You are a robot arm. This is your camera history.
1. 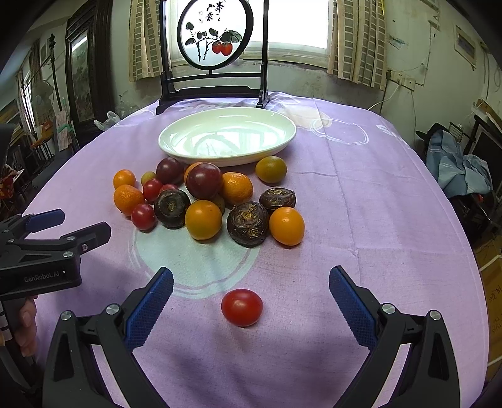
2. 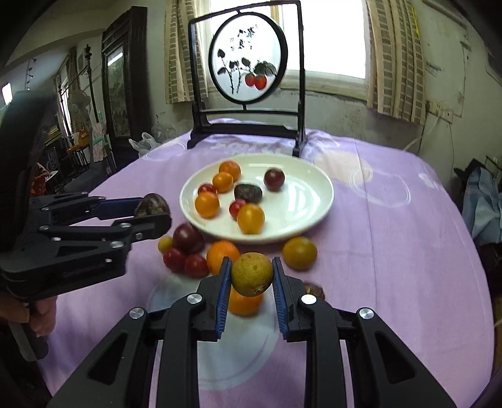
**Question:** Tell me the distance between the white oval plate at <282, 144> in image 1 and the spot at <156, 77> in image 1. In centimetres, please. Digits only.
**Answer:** 135.7

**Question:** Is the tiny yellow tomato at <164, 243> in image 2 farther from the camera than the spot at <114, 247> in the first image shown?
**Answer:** Yes.

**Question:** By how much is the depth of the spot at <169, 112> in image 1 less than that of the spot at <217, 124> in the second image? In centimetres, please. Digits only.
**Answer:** 9.2

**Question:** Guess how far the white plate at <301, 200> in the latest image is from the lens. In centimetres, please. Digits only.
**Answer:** 31.4

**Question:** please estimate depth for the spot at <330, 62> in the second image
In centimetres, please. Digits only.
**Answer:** 77.9

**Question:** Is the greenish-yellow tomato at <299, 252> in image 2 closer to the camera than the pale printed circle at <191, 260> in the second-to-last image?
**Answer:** No.

